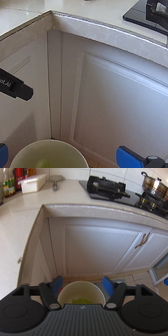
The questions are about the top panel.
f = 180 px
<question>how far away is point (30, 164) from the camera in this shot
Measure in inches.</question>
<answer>22.0 inches or so.</answer>
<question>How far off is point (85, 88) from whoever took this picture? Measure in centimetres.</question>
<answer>Close to 62.2 centimetres.</answer>
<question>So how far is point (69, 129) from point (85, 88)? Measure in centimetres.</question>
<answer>That's roughly 30.1 centimetres.</answer>
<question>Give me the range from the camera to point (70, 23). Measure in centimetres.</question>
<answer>I'd say 43.3 centimetres.</answer>
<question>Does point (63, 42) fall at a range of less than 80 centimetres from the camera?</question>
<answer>Yep</answer>
